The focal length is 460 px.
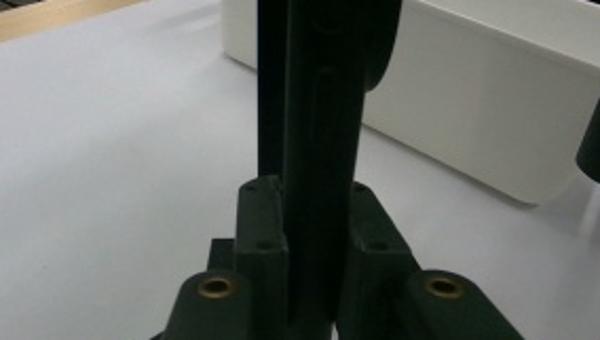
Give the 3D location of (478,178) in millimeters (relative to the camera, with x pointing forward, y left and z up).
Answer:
(293, -110, -5)

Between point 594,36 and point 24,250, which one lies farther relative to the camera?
point 594,36

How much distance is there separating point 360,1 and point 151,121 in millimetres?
250

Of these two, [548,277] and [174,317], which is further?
[548,277]

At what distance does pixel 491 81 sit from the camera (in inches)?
10.12

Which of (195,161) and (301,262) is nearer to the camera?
(301,262)

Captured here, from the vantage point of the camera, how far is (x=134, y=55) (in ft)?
1.155

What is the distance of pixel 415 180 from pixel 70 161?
0.679ft

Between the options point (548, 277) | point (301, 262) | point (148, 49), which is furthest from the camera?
point (148, 49)

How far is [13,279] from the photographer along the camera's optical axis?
0.617 ft

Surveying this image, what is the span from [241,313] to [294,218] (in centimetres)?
2.3

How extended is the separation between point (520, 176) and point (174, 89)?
232mm

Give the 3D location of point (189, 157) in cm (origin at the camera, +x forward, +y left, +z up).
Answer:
(27.1, 6.7, 0.8)

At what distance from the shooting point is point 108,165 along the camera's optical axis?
0.253 metres

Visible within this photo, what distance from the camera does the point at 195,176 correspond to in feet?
0.851

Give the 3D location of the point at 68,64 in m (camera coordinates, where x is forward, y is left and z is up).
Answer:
(0.327, 0.171, 0.078)

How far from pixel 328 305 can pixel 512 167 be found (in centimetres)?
22.3

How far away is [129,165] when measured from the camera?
0.257 m

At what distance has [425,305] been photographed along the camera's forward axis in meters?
0.068

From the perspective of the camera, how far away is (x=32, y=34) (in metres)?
0.352

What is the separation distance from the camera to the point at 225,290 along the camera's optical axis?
0.235ft

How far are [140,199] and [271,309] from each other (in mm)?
181

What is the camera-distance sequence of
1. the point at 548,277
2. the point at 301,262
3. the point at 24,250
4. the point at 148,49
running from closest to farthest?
the point at 301,262 < the point at 24,250 < the point at 548,277 < the point at 148,49
